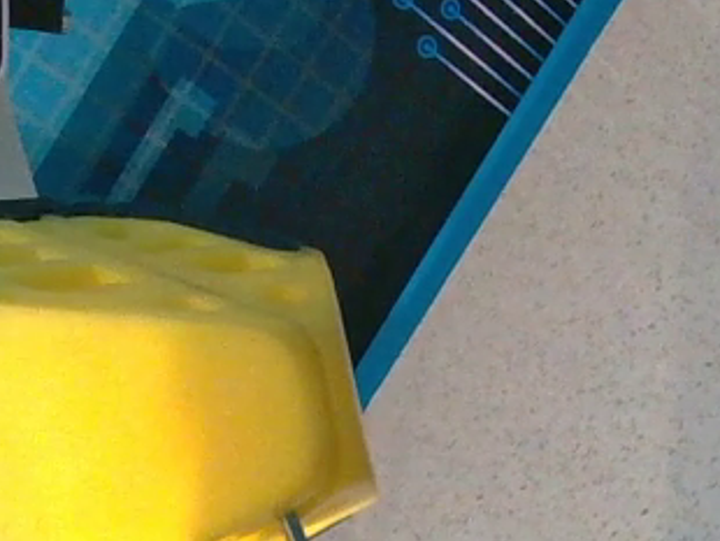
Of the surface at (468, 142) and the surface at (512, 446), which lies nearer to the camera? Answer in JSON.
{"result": "surface at (512, 446)"}
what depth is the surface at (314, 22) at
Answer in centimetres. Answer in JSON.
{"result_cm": 74.0}
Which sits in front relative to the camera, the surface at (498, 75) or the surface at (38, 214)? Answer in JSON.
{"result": "surface at (38, 214)"}
